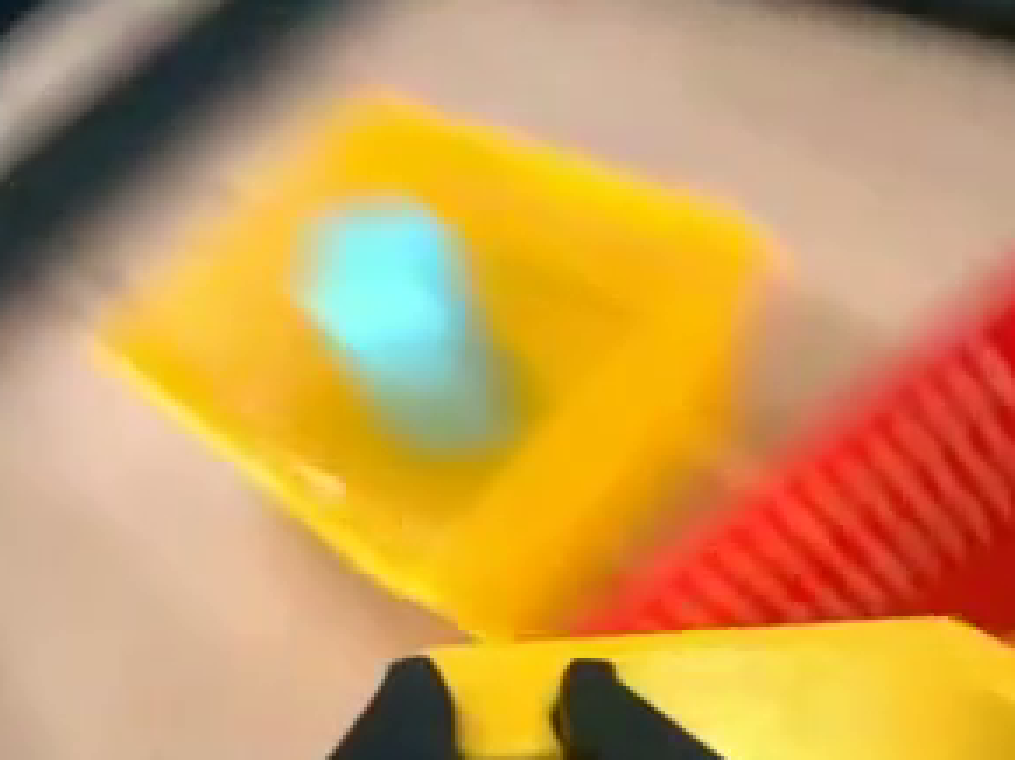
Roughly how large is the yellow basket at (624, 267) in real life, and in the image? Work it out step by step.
Actual size: about 11.2 cm
Opposite edges: (300, 516), (596, 165)
Apparent size = sqrt((596 - 300)^2 + (516 - 165)^2) = 459 px
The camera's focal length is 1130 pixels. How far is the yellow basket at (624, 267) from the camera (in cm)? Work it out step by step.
Depth = focal length * actual size / apparent size = 1130 * 11.2 / 459 = 27.6 cm
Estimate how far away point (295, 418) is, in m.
0.347
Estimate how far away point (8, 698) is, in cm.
33.5
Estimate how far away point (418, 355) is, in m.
0.284
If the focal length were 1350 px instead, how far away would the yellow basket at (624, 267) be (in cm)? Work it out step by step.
Depth = focal length * actual size / apparent size = 1350 * 11.2 / 459 = 32.9 cm
